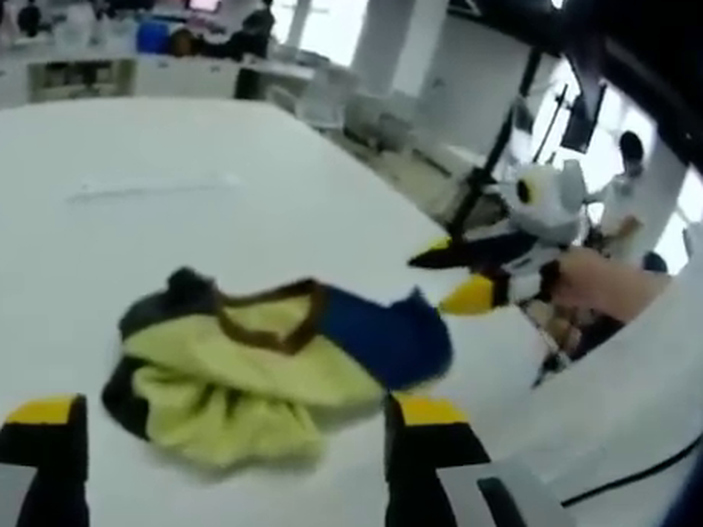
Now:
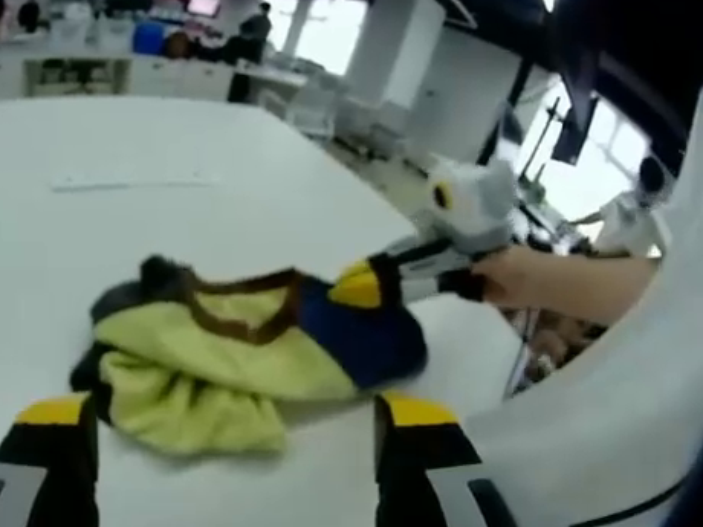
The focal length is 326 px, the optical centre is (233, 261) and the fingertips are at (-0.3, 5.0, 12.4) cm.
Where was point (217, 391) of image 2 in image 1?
[253, 401]
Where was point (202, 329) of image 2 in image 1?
[233, 340]
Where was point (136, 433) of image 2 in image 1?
[174, 446]
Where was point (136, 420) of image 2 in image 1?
[173, 434]
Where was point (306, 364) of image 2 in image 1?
[335, 371]
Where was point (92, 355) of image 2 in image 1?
[123, 370]
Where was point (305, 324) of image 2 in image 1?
[329, 332]
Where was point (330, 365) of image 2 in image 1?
[358, 371]
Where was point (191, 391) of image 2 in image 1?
[227, 402]
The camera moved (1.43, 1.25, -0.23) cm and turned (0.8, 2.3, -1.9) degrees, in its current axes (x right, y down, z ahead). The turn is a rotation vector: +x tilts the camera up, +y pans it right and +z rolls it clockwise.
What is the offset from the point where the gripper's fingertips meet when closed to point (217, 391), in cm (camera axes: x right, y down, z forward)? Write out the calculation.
Same point in image 1: (253, 401)
Lens distortion: too large to triangulate
Estimated depth ≈ 23.6 cm
Right of the camera ≈ -1.2 cm
Down from the camera ≈ 10.0 cm
Offset = (right, down, depth) - fingertips = (-1.2, 10.0, 23.6) - (-0.3, 5.0, 12.4) = (-0.9, 5.0, 11.2) cm
Would closing now pinch that exact spot? no
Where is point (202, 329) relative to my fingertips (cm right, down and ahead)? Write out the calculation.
Same point in image 1: (233, 340)
Lens distortion: too large to triangulate
Estimated depth ≈ 26.6 cm
Right of the camera = (x - centre x) * depth / focal length = (202 - 233) * 26.6 / 326 = -2.5 cm
Down from the camera = (y - centre y) * depth / focal length = (329 - 261) * 26.6 / 326 = 5.5 cm
Offset = (right, down, depth) - fingertips = (-2.5, 5.5, 26.6) - (-0.3, 5.0, 12.4) = (-2.2, 0.5, 14.2) cm
Would closing now pinch that exact spot? no
